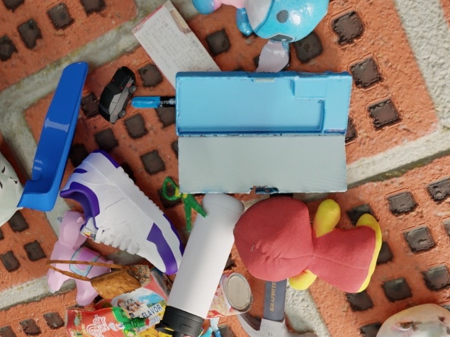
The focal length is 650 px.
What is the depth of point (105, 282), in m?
1.007
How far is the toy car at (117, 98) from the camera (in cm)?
101.7
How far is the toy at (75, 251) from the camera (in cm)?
113.6
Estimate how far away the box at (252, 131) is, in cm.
92.4
